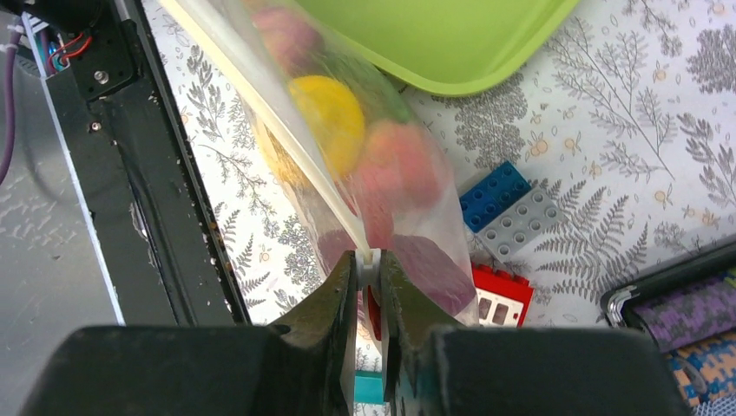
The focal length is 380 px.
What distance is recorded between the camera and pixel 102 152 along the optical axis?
410mm

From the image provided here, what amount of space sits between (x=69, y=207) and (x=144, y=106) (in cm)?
14.3

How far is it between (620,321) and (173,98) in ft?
1.563

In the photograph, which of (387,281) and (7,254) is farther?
(7,254)

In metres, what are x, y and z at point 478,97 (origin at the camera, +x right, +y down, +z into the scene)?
(0.101, -0.108, 0.352)

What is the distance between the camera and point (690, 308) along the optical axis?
278 mm

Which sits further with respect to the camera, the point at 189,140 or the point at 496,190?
the point at 189,140

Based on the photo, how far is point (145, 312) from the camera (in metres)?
0.395

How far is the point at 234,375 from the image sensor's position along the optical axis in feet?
0.105

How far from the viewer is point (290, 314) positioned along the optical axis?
0.086m

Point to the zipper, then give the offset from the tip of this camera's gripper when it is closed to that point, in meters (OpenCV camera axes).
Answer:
(298, 142), offset (-0.026, -0.044, -0.012)

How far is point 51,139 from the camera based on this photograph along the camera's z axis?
0.424 meters

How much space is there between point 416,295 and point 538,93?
31.5cm

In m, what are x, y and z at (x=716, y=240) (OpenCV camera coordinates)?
(0.294, 0.024, 0.316)

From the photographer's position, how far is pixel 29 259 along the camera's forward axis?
42.2 centimetres

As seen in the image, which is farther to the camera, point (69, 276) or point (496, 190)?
point (69, 276)

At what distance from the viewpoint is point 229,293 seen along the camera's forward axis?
0.388m

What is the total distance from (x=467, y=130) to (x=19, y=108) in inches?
20.02
